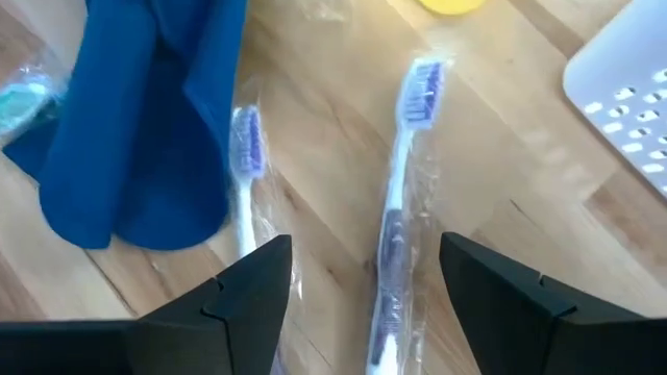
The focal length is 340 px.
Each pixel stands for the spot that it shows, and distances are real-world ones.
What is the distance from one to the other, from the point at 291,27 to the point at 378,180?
8.3 centimetres

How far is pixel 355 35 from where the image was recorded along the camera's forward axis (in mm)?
157

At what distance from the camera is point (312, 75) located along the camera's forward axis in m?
0.155

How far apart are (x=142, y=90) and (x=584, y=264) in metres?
0.196

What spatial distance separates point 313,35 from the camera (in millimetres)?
158

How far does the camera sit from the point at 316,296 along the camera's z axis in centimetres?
14.2

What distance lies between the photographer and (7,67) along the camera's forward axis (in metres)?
0.157

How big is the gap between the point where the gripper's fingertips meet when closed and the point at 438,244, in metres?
0.048

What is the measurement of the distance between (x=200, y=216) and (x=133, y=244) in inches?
1.22

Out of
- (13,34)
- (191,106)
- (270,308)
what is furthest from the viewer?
(13,34)

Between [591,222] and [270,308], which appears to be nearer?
[270,308]

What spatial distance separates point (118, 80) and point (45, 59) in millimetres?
64

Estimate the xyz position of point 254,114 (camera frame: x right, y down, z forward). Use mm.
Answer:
(-36, -31, 143)

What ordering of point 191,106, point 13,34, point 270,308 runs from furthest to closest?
point 13,34 → point 191,106 → point 270,308

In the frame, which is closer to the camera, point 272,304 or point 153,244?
point 272,304

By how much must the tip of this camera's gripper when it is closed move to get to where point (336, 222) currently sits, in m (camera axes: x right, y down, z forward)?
(-0.012, -0.003, 0.037)

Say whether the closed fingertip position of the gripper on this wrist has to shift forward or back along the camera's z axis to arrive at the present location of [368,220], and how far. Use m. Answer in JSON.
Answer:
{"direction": "forward", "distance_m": 0.037}

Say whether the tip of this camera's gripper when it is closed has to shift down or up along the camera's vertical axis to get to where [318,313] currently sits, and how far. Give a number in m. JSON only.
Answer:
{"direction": "down", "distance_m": 0.034}

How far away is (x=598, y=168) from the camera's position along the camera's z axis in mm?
148

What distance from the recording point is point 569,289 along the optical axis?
68mm

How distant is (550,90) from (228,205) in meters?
0.153

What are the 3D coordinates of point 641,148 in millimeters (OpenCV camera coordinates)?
(120, -16, 133)

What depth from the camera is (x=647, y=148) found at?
13.1 centimetres

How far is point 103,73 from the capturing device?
0.416 feet

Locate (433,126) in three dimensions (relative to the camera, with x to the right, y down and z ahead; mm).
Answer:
(42, -27, 152)

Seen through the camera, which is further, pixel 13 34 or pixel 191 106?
pixel 13 34

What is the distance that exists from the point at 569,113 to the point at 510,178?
42 mm
